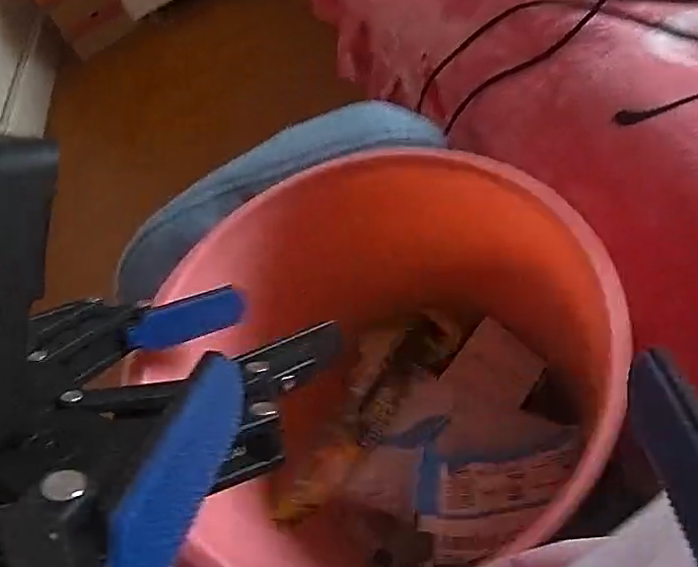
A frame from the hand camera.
Query: what is distance between point [119, 175] and point [232, 47]
Answer in centimetres.
Result: 40.9 centimetres
Query: How far away from the viewer does point [301, 466] sit? Answer in centimetres.
Result: 34.4 centimetres
Query: Give me the direct distance from point [350, 221] to point [415, 15]. Answer in centimetres.
Result: 25.7 centimetres
Query: Could you figure out which of point [135, 399] and point [415, 15] is farther away?
Result: Point [415, 15]
